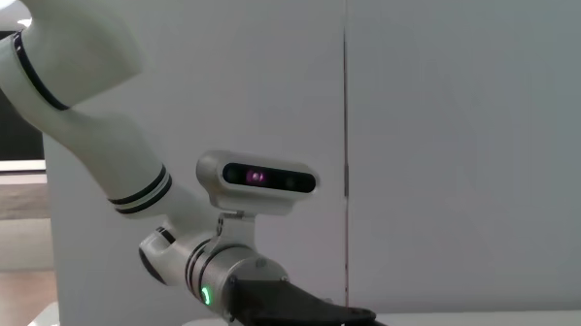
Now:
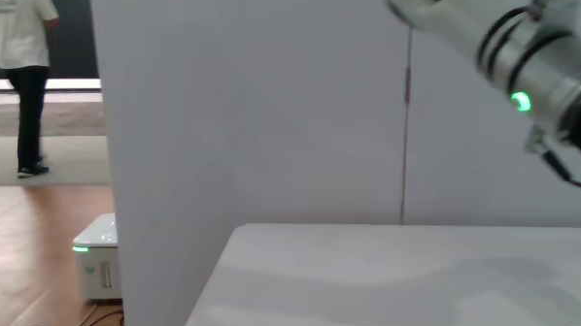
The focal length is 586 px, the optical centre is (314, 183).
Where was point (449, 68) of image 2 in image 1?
[384, 164]
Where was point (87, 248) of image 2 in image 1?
out of view
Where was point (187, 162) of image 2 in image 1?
[133, 260]
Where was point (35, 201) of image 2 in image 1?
out of view
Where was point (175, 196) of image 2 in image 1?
[121, 295]
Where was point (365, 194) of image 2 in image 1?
[311, 285]
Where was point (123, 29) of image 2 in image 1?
hidden
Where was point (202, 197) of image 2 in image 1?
[149, 294]
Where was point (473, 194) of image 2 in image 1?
[414, 281]
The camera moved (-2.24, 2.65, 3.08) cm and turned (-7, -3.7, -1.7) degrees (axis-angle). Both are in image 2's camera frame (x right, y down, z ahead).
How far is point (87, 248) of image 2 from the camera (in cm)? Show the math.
Match in image 1: out of view, so can't triangulate
Estimated depth ≈ 235.6 cm
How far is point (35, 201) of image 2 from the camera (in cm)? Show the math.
Match in image 1: out of view, so can't triangulate
Estimated depth ≈ 366.1 cm
